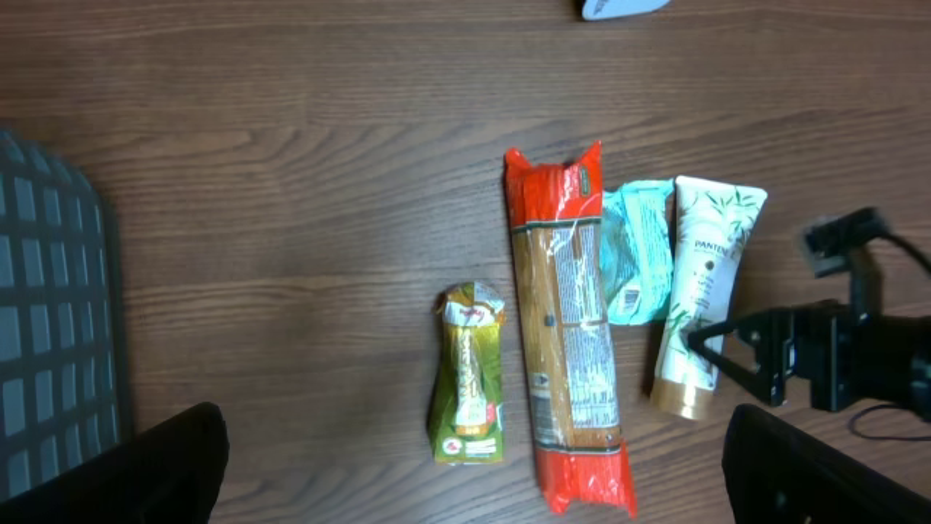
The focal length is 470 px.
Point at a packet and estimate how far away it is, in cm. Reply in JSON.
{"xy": [554, 191], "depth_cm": 37.1}
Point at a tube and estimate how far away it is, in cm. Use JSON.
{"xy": [719, 205], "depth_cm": 41.3}
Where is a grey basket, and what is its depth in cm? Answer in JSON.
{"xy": [66, 421], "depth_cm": 26.8}
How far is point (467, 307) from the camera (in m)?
0.365
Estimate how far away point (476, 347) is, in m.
0.364
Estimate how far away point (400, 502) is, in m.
0.395
